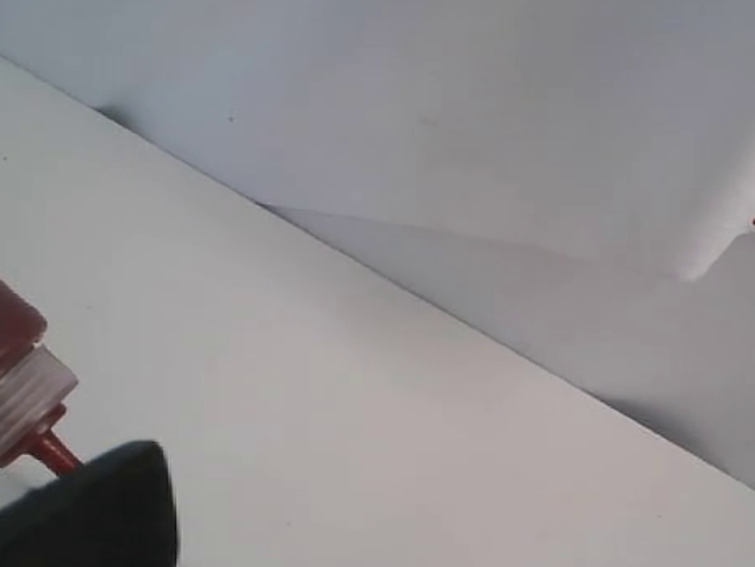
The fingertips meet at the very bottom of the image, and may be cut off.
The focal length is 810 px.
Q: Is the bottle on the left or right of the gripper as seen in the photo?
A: left
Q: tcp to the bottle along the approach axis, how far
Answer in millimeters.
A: 155 millimetres
